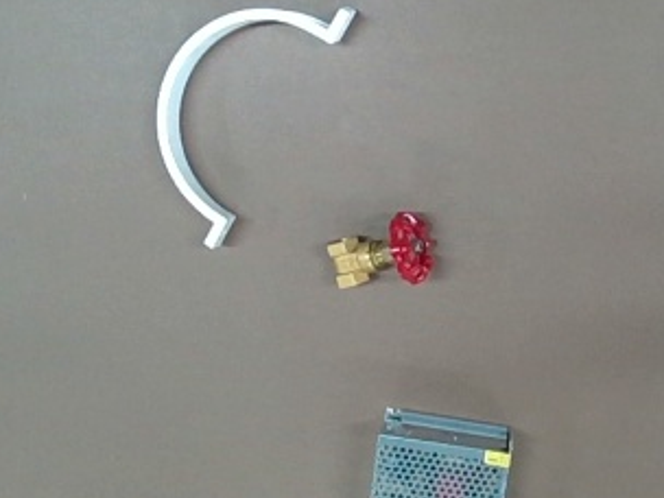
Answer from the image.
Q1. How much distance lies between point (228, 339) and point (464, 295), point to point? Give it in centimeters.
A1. Approx. 18.6 centimeters.

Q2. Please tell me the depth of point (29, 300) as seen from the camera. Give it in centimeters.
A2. Approx. 70.1 centimeters.

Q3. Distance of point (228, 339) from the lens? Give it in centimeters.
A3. Approx. 67.4 centimeters.

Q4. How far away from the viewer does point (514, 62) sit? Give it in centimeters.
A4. Approx. 59.4 centimeters.

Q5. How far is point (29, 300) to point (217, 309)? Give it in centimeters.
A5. Approx. 14.9 centimeters.

